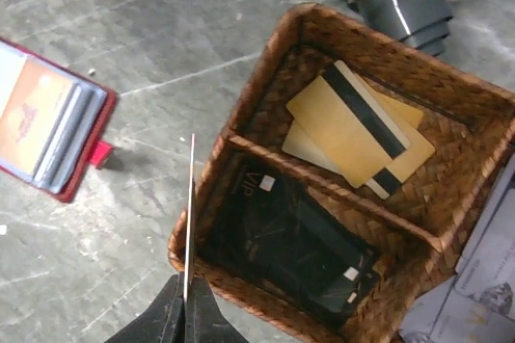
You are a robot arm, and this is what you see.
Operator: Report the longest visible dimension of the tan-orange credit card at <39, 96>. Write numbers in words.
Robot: Nine centimetres
